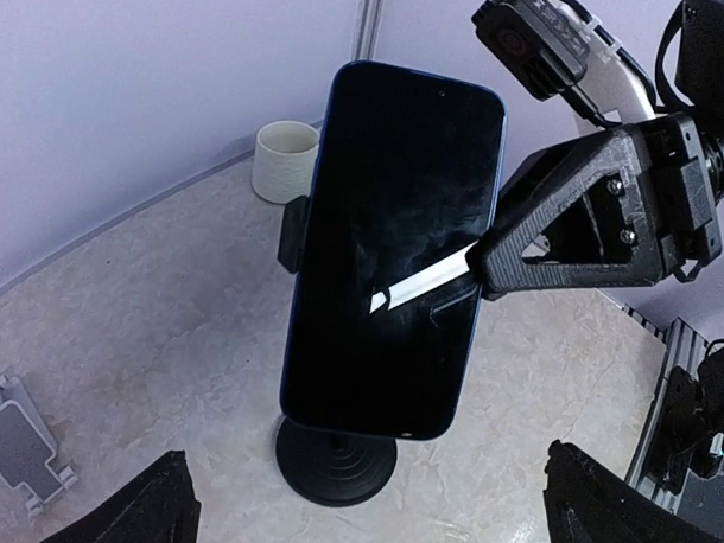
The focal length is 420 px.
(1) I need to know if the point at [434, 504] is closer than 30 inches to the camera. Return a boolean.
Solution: True
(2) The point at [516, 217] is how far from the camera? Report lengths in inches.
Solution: 5.9
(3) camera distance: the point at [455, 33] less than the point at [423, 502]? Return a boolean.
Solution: False
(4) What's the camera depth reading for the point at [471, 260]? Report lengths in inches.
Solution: 6.0
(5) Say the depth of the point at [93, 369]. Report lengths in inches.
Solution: 14.8
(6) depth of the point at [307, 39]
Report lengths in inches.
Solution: 24.4
